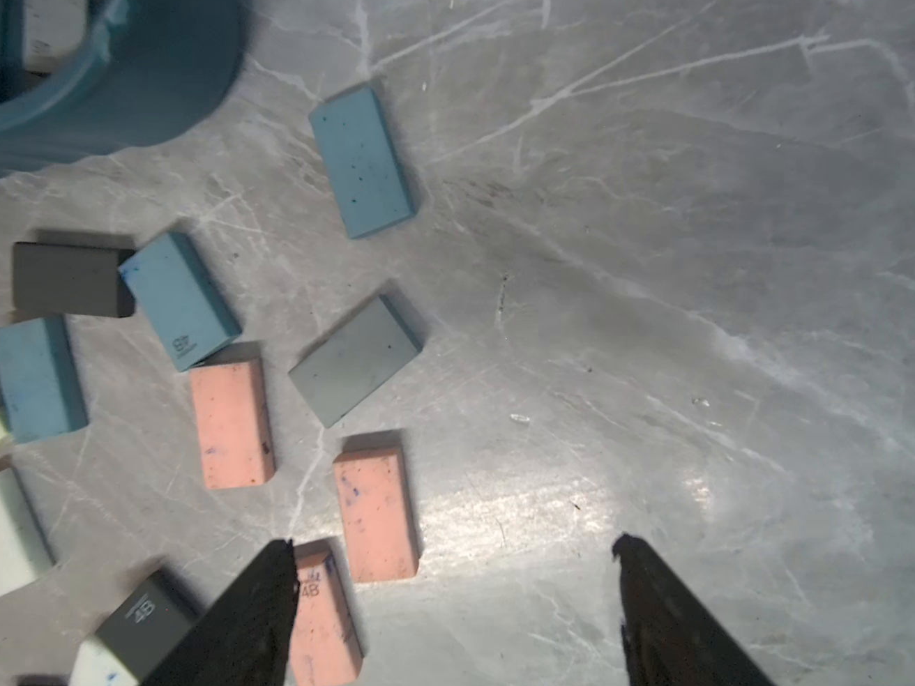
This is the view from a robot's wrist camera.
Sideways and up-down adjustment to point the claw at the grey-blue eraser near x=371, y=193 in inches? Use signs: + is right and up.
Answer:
-1.3, 1.7
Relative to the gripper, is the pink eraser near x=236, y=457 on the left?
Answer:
yep
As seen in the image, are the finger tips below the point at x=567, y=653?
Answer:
nope
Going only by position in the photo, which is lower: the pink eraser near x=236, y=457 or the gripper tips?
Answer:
the gripper tips
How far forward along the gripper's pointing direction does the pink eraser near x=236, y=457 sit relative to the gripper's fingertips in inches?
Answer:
2.8
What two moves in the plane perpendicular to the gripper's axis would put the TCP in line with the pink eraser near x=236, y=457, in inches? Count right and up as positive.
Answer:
-3.3, -1.6
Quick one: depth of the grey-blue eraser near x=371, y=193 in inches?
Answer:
6.6
